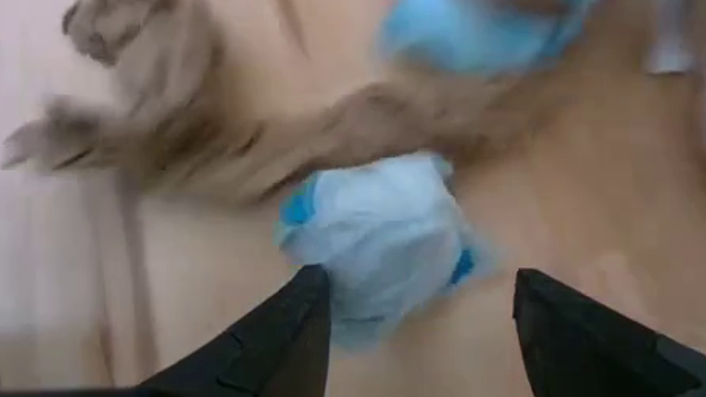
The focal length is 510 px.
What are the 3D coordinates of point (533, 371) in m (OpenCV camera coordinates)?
(0.034, 0.033, 0.093)

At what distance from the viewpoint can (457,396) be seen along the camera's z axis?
12.7 centimetres

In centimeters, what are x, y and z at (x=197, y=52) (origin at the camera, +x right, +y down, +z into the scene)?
(-4.9, -4.6, 16.6)

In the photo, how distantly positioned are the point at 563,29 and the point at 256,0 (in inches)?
4.21

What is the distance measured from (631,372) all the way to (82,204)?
17.9 cm

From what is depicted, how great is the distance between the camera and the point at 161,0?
0.543ft

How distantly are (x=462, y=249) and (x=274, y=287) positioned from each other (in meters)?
0.056

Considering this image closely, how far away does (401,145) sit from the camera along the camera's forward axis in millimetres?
146

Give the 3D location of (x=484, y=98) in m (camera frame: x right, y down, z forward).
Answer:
(0.037, -0.028, 0.142)

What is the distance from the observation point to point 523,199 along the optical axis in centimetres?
13.5

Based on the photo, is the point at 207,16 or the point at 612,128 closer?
the point at 612,128

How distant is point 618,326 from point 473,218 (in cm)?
6.5

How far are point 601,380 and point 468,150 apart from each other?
8.1cm

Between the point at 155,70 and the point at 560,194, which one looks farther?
the point at 155,70

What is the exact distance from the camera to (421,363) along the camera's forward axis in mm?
132

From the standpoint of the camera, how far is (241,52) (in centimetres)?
18.0

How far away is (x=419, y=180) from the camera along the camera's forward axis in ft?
0.412

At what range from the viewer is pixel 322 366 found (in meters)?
0.094

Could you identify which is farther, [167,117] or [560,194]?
[167,117]

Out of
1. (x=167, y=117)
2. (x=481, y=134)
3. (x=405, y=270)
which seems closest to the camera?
(x=405, y=270)

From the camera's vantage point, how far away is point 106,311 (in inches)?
6.64

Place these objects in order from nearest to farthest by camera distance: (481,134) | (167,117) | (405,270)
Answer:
(405,270), (481,134), (167,117)

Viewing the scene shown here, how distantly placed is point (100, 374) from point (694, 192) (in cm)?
17.8
